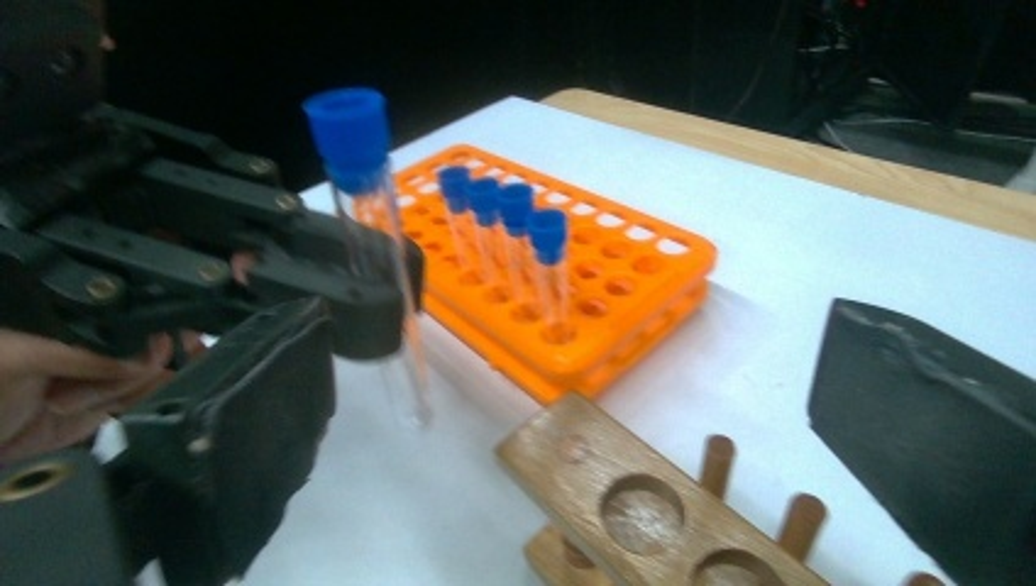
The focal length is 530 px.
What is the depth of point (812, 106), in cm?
167.4
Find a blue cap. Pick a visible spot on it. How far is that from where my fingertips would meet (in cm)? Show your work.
Where the fingertips would meet: at (559, 323), depth ≈ 11.2 cm
Blue cap: at (348, 115), depth ≈ 10.8 cm
Forward = object depth - fingertip depth = 10.8 - 11.2 = -0.4 cm
Right of the fingertips ≈ -4.3 cm
Down from the fingertips ≈ -4.2 cm
Total distance = √(forward² + right² + down²) = √((-0.4)² + (-4.3)² + (-4.2)²) = 6.0 cm
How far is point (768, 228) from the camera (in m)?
0.370
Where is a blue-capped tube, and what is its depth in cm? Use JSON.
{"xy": [548, 220], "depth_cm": 21.0}
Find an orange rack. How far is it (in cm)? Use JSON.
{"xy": [641, 262], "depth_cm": 28.9}
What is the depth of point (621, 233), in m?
0.308
